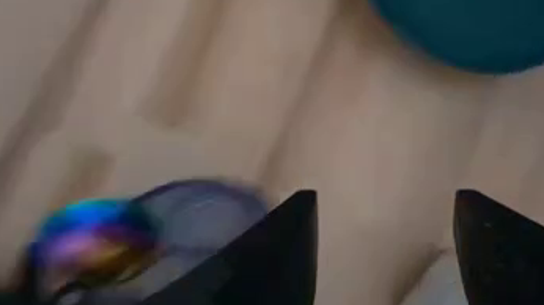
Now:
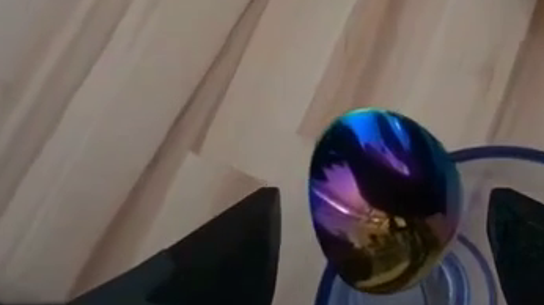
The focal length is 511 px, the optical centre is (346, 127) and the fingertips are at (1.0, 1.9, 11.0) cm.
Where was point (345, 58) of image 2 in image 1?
[176, 53]
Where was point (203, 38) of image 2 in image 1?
[54, 32]
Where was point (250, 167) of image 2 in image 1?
[101, 142]
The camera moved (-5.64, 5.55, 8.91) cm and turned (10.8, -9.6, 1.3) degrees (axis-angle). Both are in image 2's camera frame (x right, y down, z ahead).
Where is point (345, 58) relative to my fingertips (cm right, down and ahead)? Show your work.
Same point in image 1: (176, 53)
Lens distortion: small
Without the rotation = (176, 53) rotated by (-10.8, 9.6, -1.3) degrees = (268, 154)
Shift in y = 154 - 58 = 96 px
Pixels from centre = 154 - 127 = 27 px
Depth = (focal length * move down - pixels from centre * move ahead) / shift = (511 * 5.55 - 27 * 8.91) / 96 = (2836.05 - 240.57) / 96 = 2595.48 / 96 = 27.0 cm
Right of the camera = (x - centre x) * depth / focal length = (345 - 346) * 27.0 / 511 = -0.1 cm
Down from the camera = (y - centre y) * depth / focal length = (58 - 127) * 27.0 / 511 = -3.6 cm
From the fingertips = (right, down, depth) - fingertips = (-0.1, -3.6, 27.0) - (1.0, 1.9, 11.0) = (-1.1, -5.5, 16.0) cm
Between the fingers? no
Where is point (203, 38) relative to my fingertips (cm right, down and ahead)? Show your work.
Same point in image 1: (54, 32)
Lens distortion: small
Without the rotation = (54, 32) rotated by (-10.8, 9.6, -1.3) degrees = (161, 138)
Shift in y = 138 - 38 = 100 px
Pixels from centre = 138 - 127 = 11 px
Depth = (focal length * move down - pixels from centre * move ahead) / shift = (511 * 5.55 - 11 * 8.91) / 100 = (2836.05 - 98.01) / 100 = 2738.04 / 100 = 27.4 cm
Right of the camera = (x - centre x) * depth / focal length = (203 - 346) * 27.4 / 511 = -7.7 cm
Down from the camera = (y - centre y) * depth / focal length = (38 - 127) * 27.4 / 511 = -4.8 cm
From the fingertips = (right, down, depth) - fingertips = (-7.7, -4.8, 27.4) - (1.0, 1.9, 11.0) = (-8.7, -6.7, 16.4) cm
Between the fingers? no
